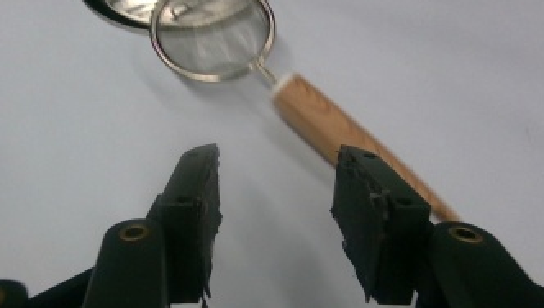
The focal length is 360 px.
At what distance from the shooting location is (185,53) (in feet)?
0.724

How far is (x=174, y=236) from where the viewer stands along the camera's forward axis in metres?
0.073

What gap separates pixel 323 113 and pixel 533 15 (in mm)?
202

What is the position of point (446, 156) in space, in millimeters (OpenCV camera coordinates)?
(97, 1, 207)

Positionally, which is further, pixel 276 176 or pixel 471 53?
pixel 471 53

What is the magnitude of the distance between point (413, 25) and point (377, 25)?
2.6 cm

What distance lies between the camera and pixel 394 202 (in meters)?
0.076

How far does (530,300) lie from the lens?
0.057 meters

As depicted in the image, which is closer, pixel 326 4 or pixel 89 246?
pixel 89 246

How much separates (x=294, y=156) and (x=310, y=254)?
53 millimetres

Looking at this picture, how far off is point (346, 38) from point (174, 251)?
206 mm

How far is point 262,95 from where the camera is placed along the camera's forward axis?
21.2 cm

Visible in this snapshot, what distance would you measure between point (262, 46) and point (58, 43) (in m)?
0.129

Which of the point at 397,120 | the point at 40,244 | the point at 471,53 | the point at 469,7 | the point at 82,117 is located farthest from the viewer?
the point at 469,7

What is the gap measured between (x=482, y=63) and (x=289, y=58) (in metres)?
0.127

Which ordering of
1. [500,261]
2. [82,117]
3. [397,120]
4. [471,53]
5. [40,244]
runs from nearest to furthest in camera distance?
1. [500,261]
2. [40,244]
3. [82,117]
4. [397,120]
5. [471,53]

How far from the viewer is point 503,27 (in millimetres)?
263

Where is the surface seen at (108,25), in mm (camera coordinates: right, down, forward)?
(-107, -85, 225)

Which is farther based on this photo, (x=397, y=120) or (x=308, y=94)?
(x=397, y=120)

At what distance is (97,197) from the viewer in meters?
0.172

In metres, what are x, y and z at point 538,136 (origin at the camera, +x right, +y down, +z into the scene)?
(0.155, -0.010, 0.221)

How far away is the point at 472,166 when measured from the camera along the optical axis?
20.6cm

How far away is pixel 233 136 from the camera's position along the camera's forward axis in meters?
0.197
